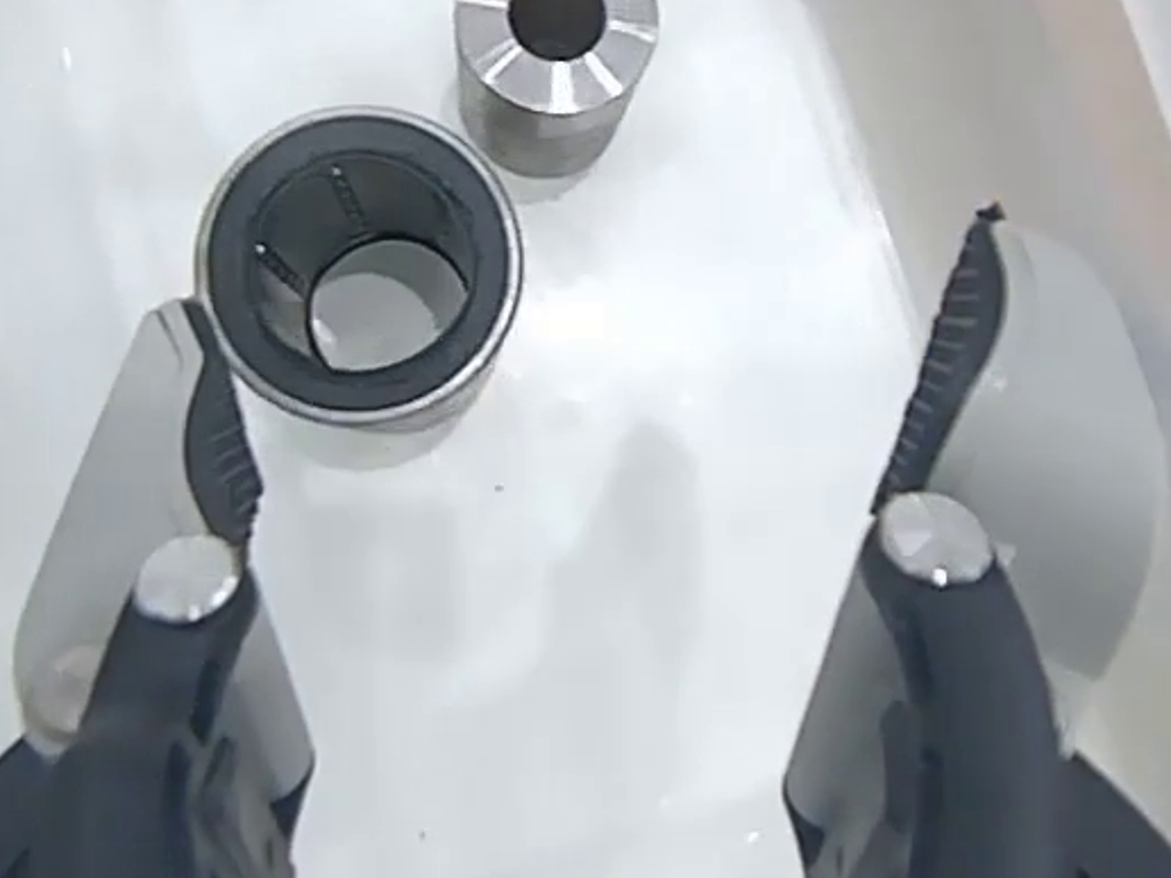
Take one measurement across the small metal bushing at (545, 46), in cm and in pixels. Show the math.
Physical size ≈ 3.6 cm
Opposite edges: (457, 46), (656, 46)
Size in the image = 656 − 457 = 199 px
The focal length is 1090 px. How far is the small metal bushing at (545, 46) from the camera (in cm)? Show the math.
Depth = focal length × physical size ÷ size in the image = 1090 × 3.6 ÷ 199 = 19.7 cm
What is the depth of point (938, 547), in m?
0.088
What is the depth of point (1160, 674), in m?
0.200
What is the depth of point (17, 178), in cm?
23.3
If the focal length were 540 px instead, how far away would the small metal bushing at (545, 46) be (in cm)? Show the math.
Depth = focal length × physical size ÷ size in the image = 540 × 3.6 ÷ 199 = 9.8 cm
